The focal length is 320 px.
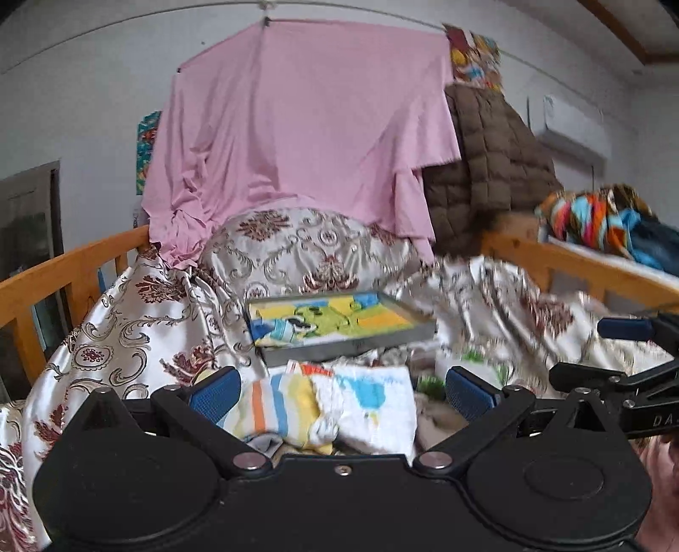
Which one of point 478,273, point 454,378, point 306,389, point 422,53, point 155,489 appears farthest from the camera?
point 422,53

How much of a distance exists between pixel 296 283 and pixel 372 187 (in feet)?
2.151

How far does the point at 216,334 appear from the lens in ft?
1.708

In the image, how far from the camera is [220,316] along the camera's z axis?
63.3 centimetres

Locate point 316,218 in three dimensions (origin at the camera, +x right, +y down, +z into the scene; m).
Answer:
(-0.083, -0.234, 0.972)

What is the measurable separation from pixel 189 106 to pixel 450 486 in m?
1.444

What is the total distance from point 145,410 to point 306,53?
1.493 meters

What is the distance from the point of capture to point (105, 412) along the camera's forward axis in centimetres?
7.2

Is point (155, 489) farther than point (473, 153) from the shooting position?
No

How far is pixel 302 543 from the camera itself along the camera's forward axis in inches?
1.52

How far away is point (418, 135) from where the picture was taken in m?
1.021

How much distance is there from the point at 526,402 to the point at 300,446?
259 mm

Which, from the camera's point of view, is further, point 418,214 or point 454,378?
point 418,214

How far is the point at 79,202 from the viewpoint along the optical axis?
41.70 inches

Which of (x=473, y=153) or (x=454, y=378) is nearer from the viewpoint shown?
(x=454, y=378)

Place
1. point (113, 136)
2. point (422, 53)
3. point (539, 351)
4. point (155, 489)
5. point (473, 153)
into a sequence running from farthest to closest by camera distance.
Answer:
point (422, 53) > point (113, 136) > point (473, 153) > point (539, 351) > point (155, 489)

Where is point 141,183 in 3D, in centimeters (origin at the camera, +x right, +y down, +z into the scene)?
(-87.3, -48.1, 111.9)

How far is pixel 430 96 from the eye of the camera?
0.996m

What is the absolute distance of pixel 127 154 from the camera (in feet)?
3.511

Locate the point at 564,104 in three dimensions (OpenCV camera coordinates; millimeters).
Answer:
(1315, -1127, 1295)

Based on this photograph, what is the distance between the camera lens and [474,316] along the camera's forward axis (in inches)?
25.73

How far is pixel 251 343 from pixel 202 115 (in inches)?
42.38

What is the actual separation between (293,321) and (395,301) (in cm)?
25.6
